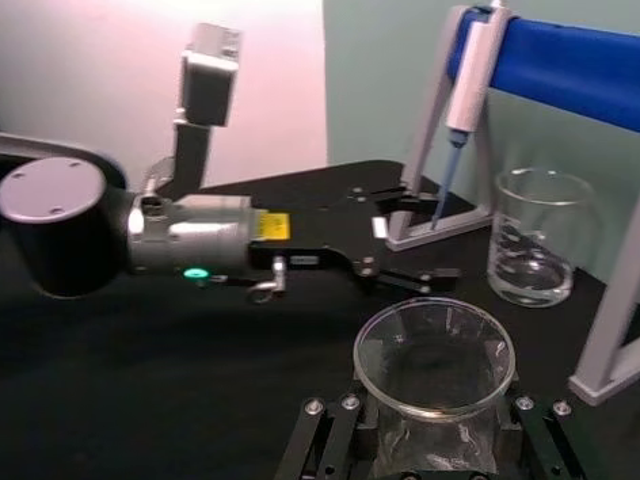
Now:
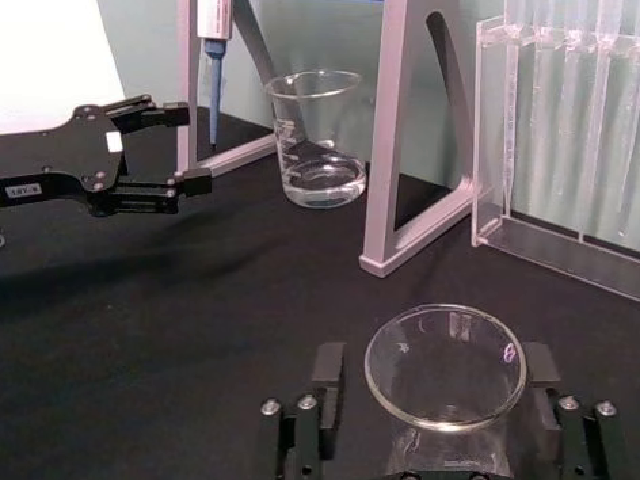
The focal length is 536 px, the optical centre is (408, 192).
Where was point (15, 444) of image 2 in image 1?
out of view
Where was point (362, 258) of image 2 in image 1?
[573, 380]
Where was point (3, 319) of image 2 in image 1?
[244, 353]
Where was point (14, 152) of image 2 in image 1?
[303, 225]
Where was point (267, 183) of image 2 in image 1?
[469, 265]
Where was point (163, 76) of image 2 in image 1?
[371, 130]
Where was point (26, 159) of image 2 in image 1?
[311, 233]
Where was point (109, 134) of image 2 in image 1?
[374, 219]
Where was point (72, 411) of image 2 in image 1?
hidden
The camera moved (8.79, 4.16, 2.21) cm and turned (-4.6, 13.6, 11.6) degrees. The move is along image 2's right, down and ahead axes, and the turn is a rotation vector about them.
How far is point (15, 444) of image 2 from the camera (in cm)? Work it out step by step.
Match in image 1: out of view, so can't triangulate
Depth by eye ≈ 29.6 cm
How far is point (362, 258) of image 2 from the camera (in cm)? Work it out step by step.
Match in image 1: (573, 380)
Lens distortion: small
Corrected for the turn = (573, 380) rotated by (4.6, -13.6, -11.6) degrees = (467, 303)
Shift in x = 467 - 362 = 105 px
Pixels from centre = 467 - 408 = 59 px
Depth = (focal length · move right - pixels from centre · move ahead) / shift = (536 · 8.79 - 59 · 2.21) / 105 = (4711.44 - 130.39) / 105 = 4581.05 / 105 = 43.6 cm
